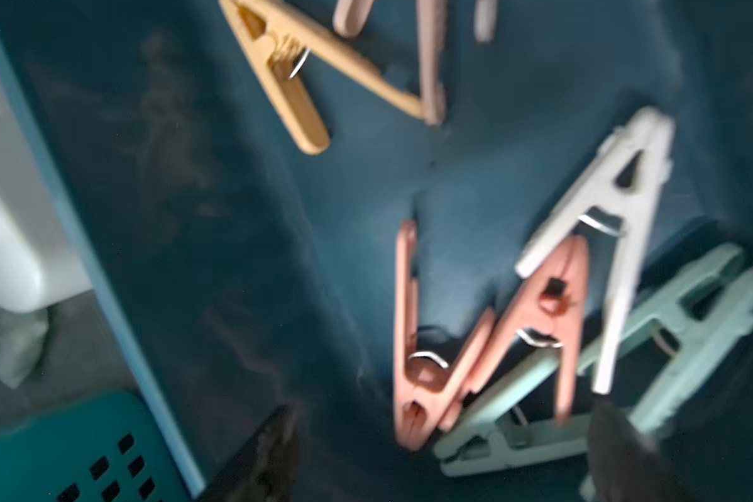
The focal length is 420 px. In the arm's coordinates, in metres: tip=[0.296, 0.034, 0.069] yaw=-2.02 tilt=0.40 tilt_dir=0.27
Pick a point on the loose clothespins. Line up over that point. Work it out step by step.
Loose clothespins: at (468, 363)
Spot straight below the gripper: (474, 327)
Gap right in the picture ≈ -0.001 m
Gap up in the picture ≈ -0.012 m
Picture right, in the arm's axes = (cos(yaw), sin(yaw)) = (cos(-2.02), sin(-2.02)) = (-0.434, -0.901)
Picture up, in the arm's axes = (-sin(yaw), cos(yaw)) = (0.901, -0.434)
Move = gap right × picture right + gap up × picture up = -0.001 × (-0.434, -0.901) + (-0.012) × (0.901, -0.434) = (-0.010, 0.006) m
New position = tip + move = (0.296, 0.034) + (-0.010, 0.006) = (0.286, 0.040) m
Length of the move = √((-0.010)² + 0.006²) = 0.012 m
Lined up before moving (within 0.02 m)? 0.012 < 0.02, so yes
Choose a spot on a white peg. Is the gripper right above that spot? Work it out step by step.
White peg: at (619, 213)
Spot straight below the gripper: (474, 327)
Gap right in the picture ≈ 0.040 m
Gap up in the picture ≈ 0.041 m
Picture right, in the arm's axes = (cos(yaw), sin(yaw)) = (cos(-2.02), sin(-2.02)) = (-0.434, -0.901)
Picture up, in the arm's axes = (-sin(yaw), cos(yaw)) = (0.901, -0.434)
Move = gap right × picture right + gap up × picture up = 0.040 × (-0.434, -0.901) + 0.041 × (0.901, -0.434) = (0.020, -0.054) m
New position = tip + move = (0.296, 0.034) + (0.020, -0.054) = (0.316, -0.020) m
Length of the move = √(0.020² + (-0.054)²) = 0.058 m
Lined up (within 0.02 m)? 0.058 ≥ 0.02, so no
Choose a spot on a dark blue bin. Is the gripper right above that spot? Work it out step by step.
Dark blue bin: at (104, 213)
Spot straight below the gripper: (474, 327)
Gap right in the picture ≈ -0.086 m
Gap up in the picture ≈ 0.042 m
Picture right, in the arm's axes = (cos(yaw), sin(yaw)) = (cos(-2.02), sin(-2.02)) = (-0.434, -0.901)
Picture up, in the arm's axes = (-sin(yaw), cos(yaw)) = (0.901, -0.434)
Move = gap right × picture right + gap up × picture up = -0.086 × (-0.434, -0.901) + 0.042 × (0.901, -0.434) = (0.075, 0.059) m
New position = tip + move = (0.296, 0.034) + (0.075, 0.059) = (0.371, 0.093) m
Length of the move = √(0.075² + 0.059²) = 0.095 m
Lined up (within 0.02 m)? 0.095 ≥ 0.02, so no
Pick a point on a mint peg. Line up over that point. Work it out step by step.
Mint peg: at (718, 298)
Spot straight below the gripper: (474, 327)
Gap right in the picture ≈ 0.068 m
Gap up in the picture ≈ 0.018 m
Picture right, in the arm's axes = (cos(yaw), sin(yaw)) = (cos(-2.02), sin(-2.02)) = (-0.434, -0.901)
Picture up, in the arm's axes = (-sin(yaw), cos(yaw)) = (0.901, -0.434)
Move = gap right × picture right + gap up × picture up = 0.068 × (-0.434, -0.901) + 0.018 × (0.901, -0.434) = (-0.013, -0.069) m
New position = tip + move = (0.296, 0.034) + (-0.013, -0.069) = (0.283, -0.035) m
Length of the move = √((-0.013)² + (-0.069)²) = 0.070 m
Lined up before moving (within 0.02 m)? 0.070 ≥ 0.02, so no
